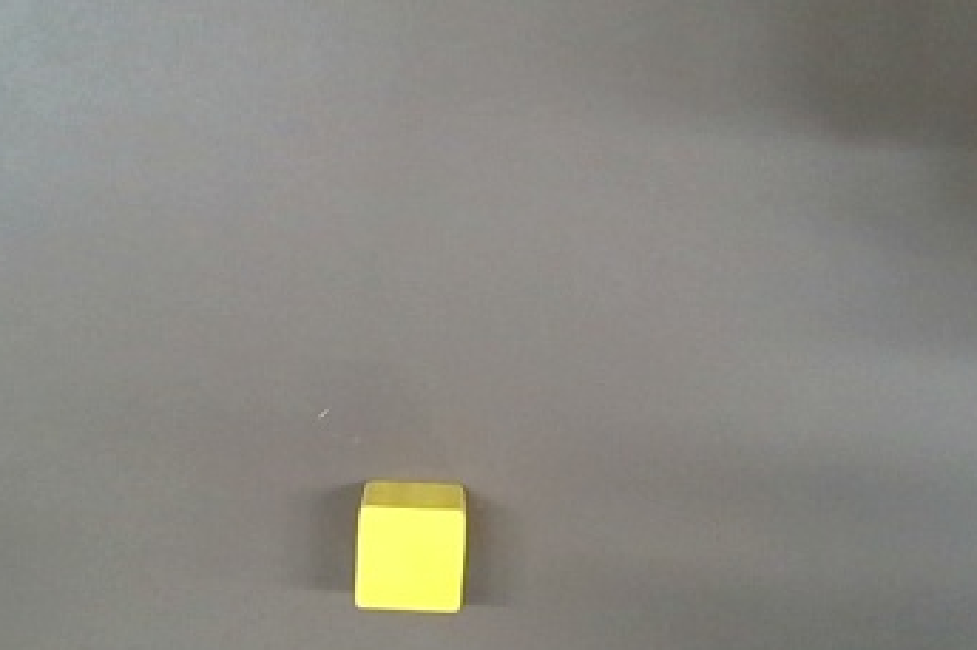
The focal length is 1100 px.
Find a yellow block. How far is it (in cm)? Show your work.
Pixel: (413, 523)
Edges: (408, 608), (414, 483)
Size in the image = sqrt((414 - 408)^2 + (608 - 483)^2) = 125 px
Real size ≈ 5.8 cm
Distance = focal length * real size / size in the image = 1100 * 5.8 / 125 = 51.0 cm
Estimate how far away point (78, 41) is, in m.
0.540
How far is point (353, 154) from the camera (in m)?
0.543
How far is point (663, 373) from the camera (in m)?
0.550
